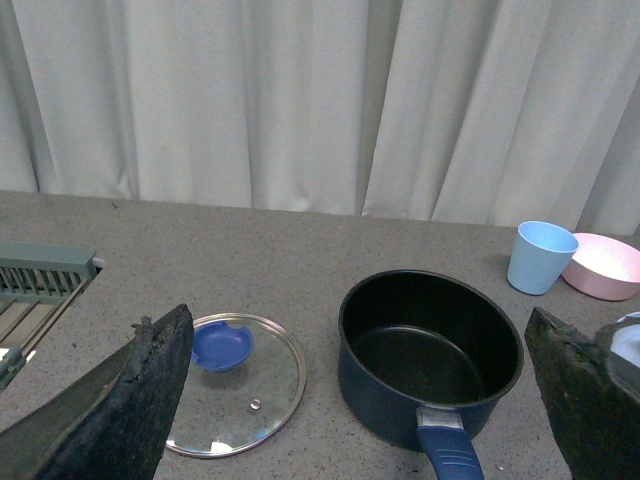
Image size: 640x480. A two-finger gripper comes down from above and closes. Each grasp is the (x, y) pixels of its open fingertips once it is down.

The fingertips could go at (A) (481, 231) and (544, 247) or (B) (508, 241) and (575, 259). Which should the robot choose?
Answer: B

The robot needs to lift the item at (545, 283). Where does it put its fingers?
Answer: [[507, 242], [576, 265]]

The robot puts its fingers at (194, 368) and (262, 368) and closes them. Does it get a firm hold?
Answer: Yes

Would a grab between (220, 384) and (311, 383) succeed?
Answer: No

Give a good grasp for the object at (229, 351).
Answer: [[193, 362], [265, 364]]

